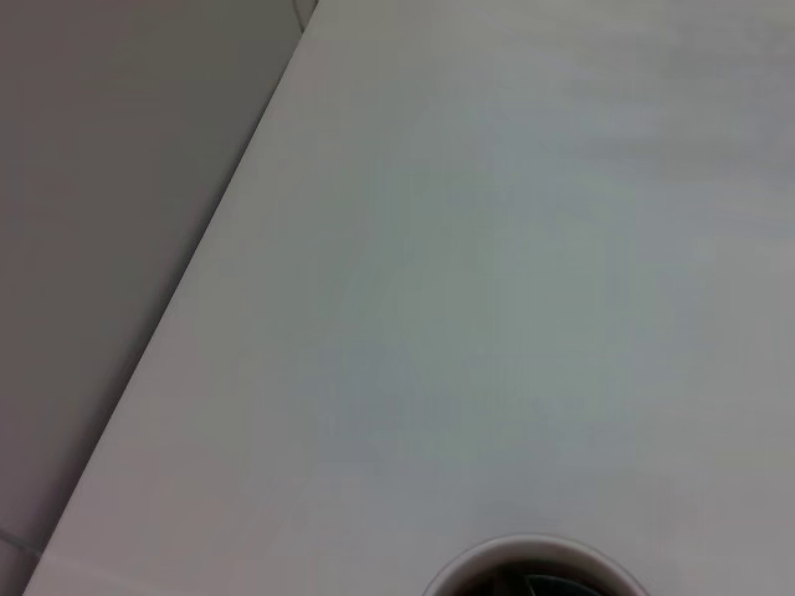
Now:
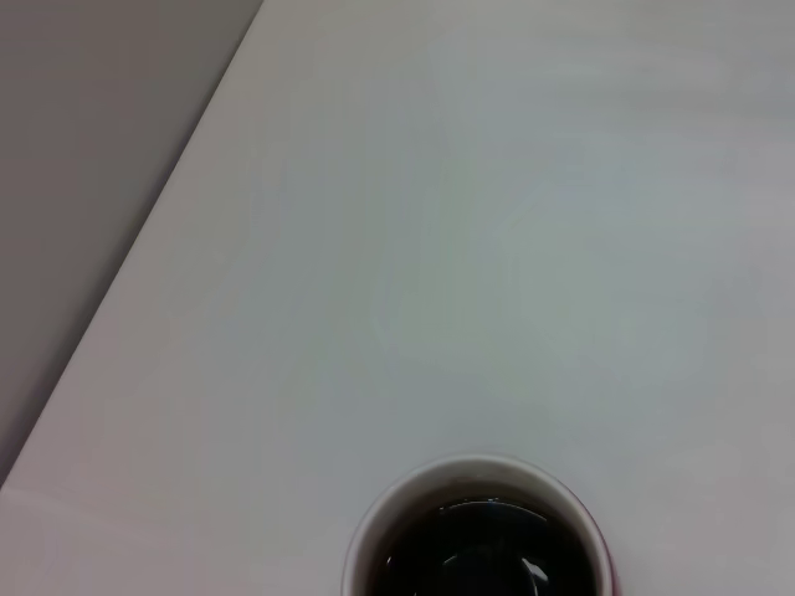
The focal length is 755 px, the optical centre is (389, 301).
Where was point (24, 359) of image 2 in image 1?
[61, 424]
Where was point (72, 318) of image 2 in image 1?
[107, 381]
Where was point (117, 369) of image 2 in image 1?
[152, 432]
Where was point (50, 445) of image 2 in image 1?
[86, 510]
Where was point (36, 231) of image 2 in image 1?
[75, 298]
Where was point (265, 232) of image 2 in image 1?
[296, 293]
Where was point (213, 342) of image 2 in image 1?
[246, 404]
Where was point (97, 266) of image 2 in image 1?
[131, 328]
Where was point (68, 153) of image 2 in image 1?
[107, 221]
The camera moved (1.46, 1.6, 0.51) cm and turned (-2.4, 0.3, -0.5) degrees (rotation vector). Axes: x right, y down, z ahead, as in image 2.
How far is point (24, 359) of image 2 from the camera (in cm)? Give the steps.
Match in image 1: (61, 424)
Lens distortion: small
Without the rotation = (61, 424) rotated by (2.4, -0.3, 0.5) degrees = (57, 389)
Shift in x = 57 − 24 = 33 px
Pixels from centre = 57 − 389 = -332 px
Depth = (focal length × move right − pixels from centre × move ahead) ÷ shift = (755 × 1.46 − (-332) × 0.51) ÷ 33 = (1102.3 − (-169.32)) ÷ 33 = 1271.62 ÷ 33 = 38.5 cm
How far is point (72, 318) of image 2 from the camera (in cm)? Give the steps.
Match in image 1: (107, 381)
Lens distortion: small
Without the rotation = (107, 381) rotated by (2.4, -0.3, 0.5) degrees = (103, 347)
Shift in x = 103 − 72 = 31 px
Pixels from centre = 103 − 389 = -286 px
Depth = (focal length × move right − pixels from centre × move ahead) ÷ shift = (755 × 1.46 − (-286) × 0.51) ÷ 31 = (1102.3 − (-145.86)) ÷ 31 = 1248.16 ÷ 31 = 40.3 cm
